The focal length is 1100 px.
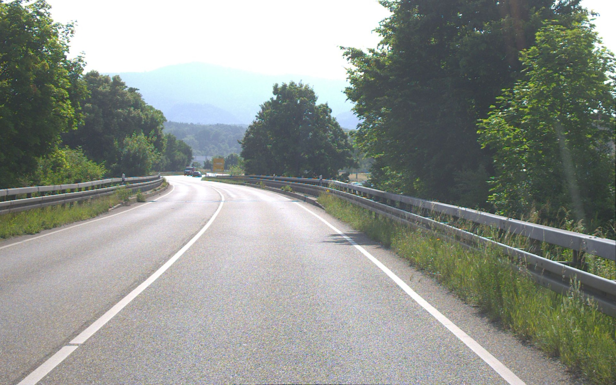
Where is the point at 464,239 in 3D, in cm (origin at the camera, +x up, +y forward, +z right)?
(-72, 1568, 226)

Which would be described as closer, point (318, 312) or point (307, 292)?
point (318, 312)

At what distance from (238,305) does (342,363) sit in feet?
13.0

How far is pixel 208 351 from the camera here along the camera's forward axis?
9332 mm

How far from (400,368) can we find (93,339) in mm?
2930

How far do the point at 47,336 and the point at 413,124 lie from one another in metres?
19.4

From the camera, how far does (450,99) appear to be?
2841 centimetres

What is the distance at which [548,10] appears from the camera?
28439 millimetres

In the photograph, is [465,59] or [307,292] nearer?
[307,292]

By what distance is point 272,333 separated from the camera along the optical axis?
10.5 m

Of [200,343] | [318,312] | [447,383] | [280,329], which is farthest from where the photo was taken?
[318,312]

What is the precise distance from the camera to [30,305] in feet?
40.6

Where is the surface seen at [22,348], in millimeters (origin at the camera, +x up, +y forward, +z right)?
(-1350, 9339, -2410)

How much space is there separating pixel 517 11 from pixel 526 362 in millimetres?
20559

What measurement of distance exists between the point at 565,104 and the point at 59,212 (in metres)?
16.7

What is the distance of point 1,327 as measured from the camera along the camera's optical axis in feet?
34.9

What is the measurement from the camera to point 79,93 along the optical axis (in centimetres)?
3754

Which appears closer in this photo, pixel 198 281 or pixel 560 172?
pixel 198 281

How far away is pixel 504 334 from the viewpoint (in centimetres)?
1065

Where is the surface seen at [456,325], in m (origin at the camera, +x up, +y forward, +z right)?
(-1.38, 11.18, 1.53)

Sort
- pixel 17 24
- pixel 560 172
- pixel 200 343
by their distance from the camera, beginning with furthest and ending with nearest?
1. pixel 17 24
2. pixel 560 172
3. pixel 200 343

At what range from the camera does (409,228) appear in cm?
2243

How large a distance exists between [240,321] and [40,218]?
18.6 meters
